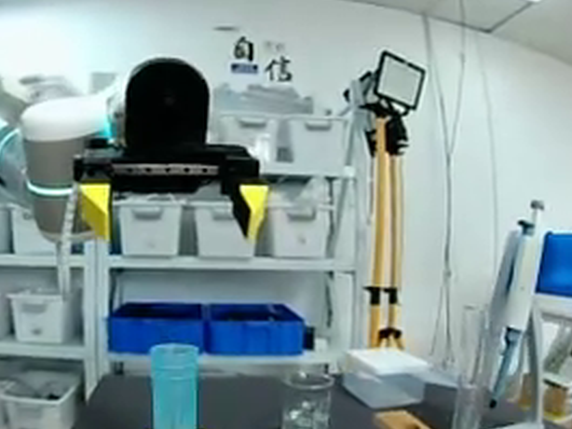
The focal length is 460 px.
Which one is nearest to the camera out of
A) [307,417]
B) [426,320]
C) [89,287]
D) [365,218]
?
[307,417]

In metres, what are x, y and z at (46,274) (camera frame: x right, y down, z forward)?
(-1.277, 0.309, 2.188)

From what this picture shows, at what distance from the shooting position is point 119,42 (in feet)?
8.057

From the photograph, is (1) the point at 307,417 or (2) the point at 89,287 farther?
(2) the point at 89,287

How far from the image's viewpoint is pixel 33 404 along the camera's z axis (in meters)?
1.563

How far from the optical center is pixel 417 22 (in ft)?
9.542

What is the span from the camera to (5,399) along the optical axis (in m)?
1.548

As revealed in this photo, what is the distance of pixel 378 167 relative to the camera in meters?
1.979

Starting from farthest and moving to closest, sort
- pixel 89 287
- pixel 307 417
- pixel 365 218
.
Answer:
1. pixel 365 218
2. pixel 89 287
3. pixel 307 417

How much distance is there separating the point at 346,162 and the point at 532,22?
82.43 inches

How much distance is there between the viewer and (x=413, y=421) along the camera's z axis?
1.278 feet

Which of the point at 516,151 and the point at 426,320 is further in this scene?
the point at 516,151

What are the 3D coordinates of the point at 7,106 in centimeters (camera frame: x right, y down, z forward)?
(-48.3, -21.1, 69.2)

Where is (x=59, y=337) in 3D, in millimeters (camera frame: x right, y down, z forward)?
(-1000, 542, 1795)

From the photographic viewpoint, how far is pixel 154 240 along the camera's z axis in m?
1.837

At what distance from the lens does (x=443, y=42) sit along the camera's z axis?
9.650 ft

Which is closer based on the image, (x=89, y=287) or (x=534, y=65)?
(x=89, y=287)

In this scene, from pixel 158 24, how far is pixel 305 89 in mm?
955

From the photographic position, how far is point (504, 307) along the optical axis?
501 millimetres

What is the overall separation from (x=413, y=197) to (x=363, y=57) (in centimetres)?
92.1

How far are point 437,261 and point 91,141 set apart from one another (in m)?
2.606

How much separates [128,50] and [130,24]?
18.3 centimetres

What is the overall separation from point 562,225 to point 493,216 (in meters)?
0.765
